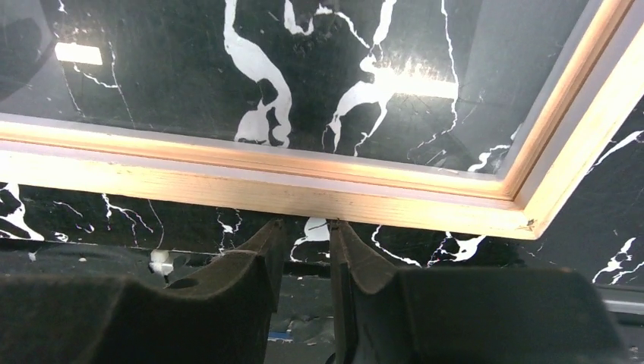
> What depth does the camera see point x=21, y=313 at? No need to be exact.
0.03 metres.
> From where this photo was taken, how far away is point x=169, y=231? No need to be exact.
0.17 metres.
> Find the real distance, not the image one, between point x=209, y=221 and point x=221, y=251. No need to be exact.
0.02 metres.
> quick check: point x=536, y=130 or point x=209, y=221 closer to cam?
Point x=536, y=130.
